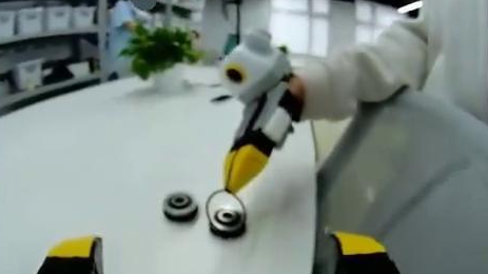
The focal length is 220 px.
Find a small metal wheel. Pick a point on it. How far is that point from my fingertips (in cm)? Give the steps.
Where the fingertips would meet: pixel (218, 240), depth ≈ 11.6 cm
Small metal wheel: pixel (179, 207), depth ≈ 25.3 cm
Ahead = object depth - fingertip depth = 25.3 - 11.6 = 13.7 cm
Right of the fingertips ≈ -4.1 cm
Down from the fingertips ≈ 2.6 cm
Distance = √(ahead² + right² + down²) = √(13.7² + (-4.1)² + 2.6²) = 14.5 cm
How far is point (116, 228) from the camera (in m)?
0.234
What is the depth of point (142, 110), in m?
0.700
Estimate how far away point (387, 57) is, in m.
0.238
